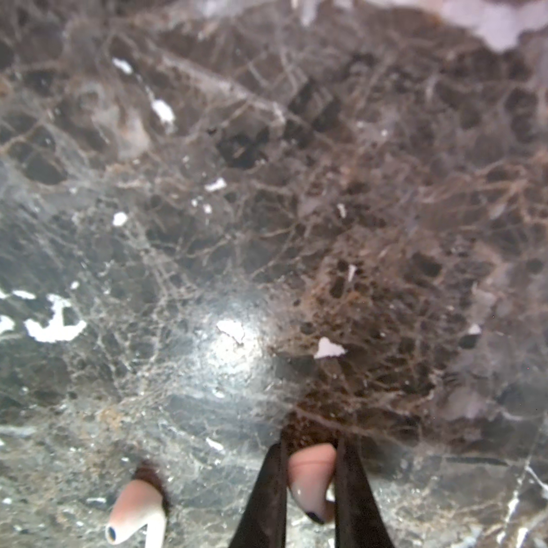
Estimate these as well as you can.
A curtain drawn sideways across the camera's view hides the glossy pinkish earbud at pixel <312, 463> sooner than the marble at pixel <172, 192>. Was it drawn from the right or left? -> right
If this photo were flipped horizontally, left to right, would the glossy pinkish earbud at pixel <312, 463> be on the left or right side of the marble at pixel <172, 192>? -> left
